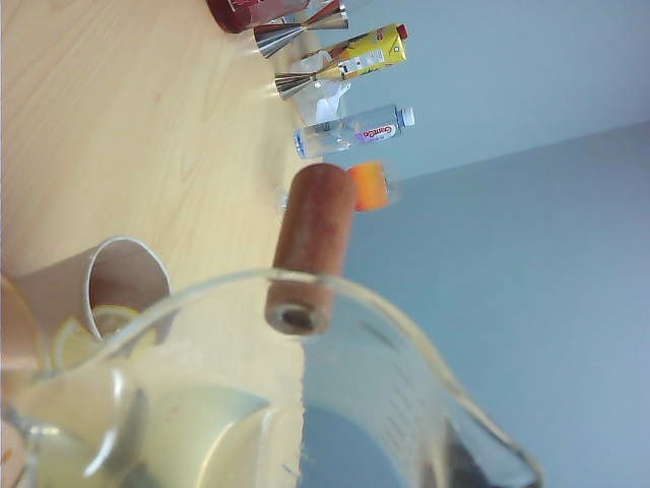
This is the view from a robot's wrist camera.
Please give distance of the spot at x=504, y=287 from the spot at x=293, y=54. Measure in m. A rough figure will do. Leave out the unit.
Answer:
1.4
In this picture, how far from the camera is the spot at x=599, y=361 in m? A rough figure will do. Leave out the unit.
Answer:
1.6
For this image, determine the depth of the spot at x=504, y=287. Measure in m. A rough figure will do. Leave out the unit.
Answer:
2.0
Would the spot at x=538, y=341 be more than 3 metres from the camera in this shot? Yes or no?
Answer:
No.
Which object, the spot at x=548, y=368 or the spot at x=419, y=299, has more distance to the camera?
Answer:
spot at x=419, y=299
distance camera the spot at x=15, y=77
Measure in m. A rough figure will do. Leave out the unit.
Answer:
0.3
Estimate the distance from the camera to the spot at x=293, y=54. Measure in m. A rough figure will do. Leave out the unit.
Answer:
1.0
